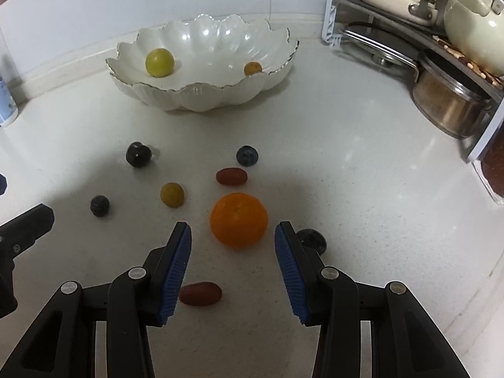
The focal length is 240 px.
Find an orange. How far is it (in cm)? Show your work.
Location: (239, 219)
Opposite edges: (213, 207), (264, 232)
Size in the image = √((264 - 213)² + (232 - 207)²) = 57 px
True size ≈ 4.4 cm
Depth = focal length · true size / size in the image = 240 · 4.4 / 57 = 18.5 cm
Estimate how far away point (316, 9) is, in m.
0.455
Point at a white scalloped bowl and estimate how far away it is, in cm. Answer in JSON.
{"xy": [211, 49], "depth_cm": 41.5}
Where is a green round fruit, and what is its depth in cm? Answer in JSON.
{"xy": [159, 60], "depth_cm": 33.9}
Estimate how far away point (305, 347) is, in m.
0.133
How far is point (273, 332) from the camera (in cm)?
14.4
